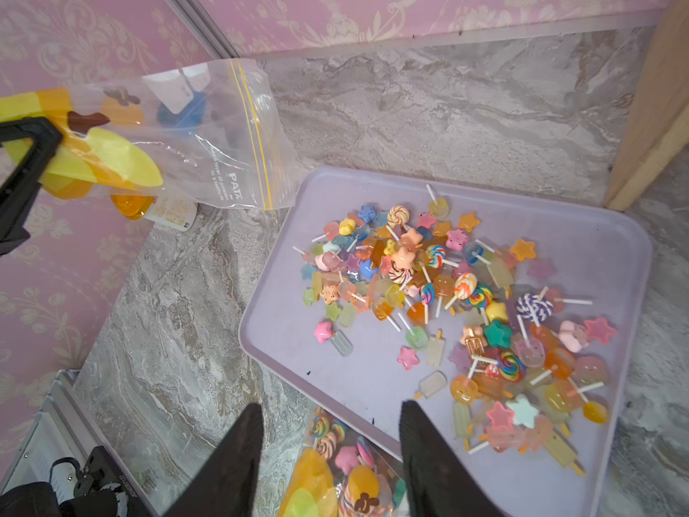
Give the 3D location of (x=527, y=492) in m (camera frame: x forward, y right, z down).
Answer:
(0.249, 0.148, 0.177)

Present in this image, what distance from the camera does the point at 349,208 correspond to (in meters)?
0.397

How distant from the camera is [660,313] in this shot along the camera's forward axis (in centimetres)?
25.4

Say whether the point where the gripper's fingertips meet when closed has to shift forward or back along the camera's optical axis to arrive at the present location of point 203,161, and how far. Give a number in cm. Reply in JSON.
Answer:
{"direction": "forward", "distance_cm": 12.4}

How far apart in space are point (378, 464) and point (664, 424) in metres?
0.220

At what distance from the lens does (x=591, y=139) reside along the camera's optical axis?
31.3 centimetres

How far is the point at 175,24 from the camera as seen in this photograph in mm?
570

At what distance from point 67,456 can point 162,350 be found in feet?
0.805

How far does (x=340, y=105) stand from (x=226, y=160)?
30.2cm

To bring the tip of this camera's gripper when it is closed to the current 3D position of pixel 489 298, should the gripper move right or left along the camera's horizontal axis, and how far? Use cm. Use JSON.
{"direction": "right", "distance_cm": 14.0}

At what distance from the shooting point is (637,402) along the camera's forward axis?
0.799ft

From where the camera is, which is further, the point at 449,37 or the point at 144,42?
the point at 144,42

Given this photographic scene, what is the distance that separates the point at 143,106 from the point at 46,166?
2.94 inches

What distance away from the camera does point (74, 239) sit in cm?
51.7

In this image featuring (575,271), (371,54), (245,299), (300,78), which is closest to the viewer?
(575,271)

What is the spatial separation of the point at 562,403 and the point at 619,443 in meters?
0.045

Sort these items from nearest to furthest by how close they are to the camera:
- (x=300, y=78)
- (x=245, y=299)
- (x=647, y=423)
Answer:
(x=647, y=423)
(x=245, y=299)
(x=300, y=78)

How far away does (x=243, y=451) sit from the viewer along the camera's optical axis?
77 millimetres

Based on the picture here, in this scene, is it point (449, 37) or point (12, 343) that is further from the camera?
point (12, 343)

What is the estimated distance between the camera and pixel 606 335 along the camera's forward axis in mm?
255

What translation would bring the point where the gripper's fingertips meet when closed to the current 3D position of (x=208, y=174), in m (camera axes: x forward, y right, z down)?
(0.129, -0.104, -0.112)

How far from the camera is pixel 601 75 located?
0.329m

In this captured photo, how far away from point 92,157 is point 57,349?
56.7 centimetres

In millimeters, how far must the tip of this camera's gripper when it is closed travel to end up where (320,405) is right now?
247

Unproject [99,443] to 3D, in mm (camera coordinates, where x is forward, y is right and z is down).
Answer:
(448, -397, 279)

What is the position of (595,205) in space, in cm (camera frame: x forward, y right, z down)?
(29.4, 24.0, -4.8)
